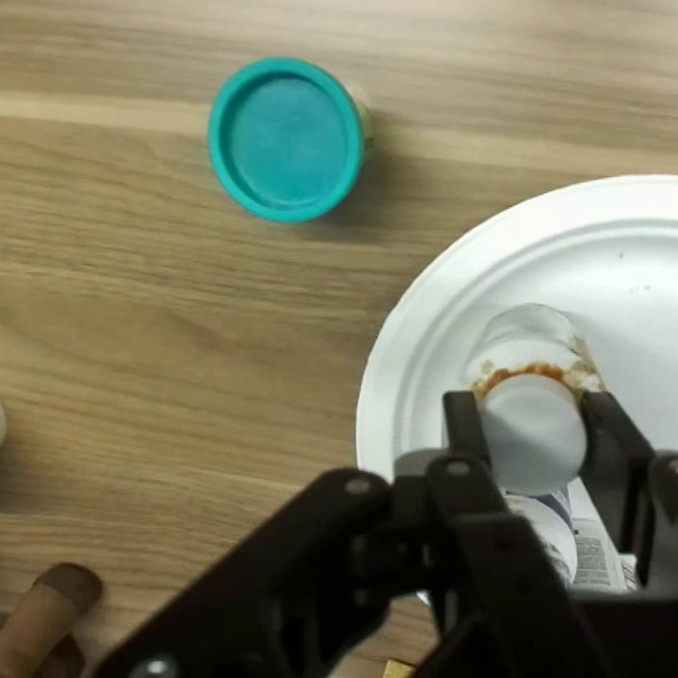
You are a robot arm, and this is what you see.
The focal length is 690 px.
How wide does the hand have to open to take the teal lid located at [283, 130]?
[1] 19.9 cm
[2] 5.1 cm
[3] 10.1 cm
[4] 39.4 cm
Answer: 2
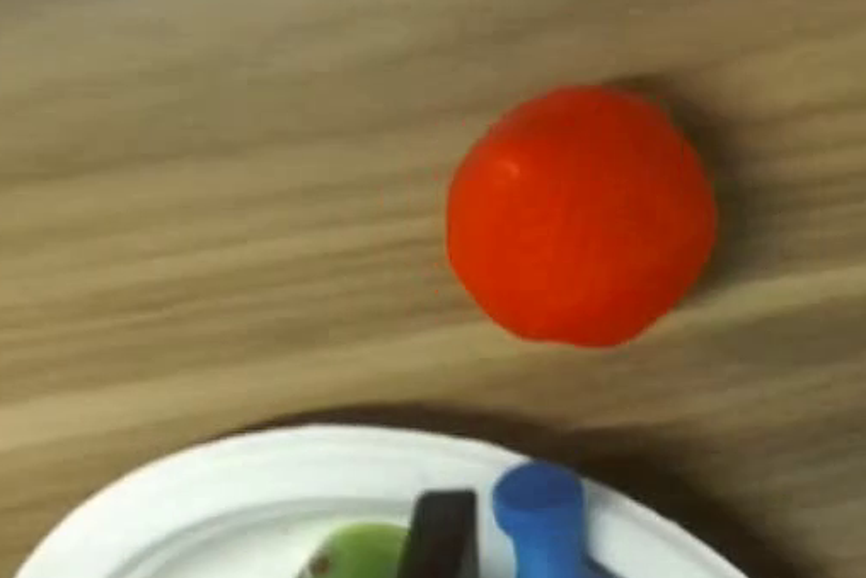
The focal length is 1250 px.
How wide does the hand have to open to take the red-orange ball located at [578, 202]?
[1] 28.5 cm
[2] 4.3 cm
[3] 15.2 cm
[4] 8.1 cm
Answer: 2
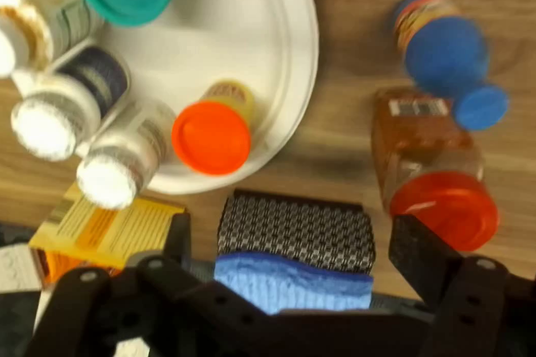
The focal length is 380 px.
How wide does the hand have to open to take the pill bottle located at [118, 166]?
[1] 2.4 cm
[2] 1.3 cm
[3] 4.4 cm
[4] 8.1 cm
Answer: 3
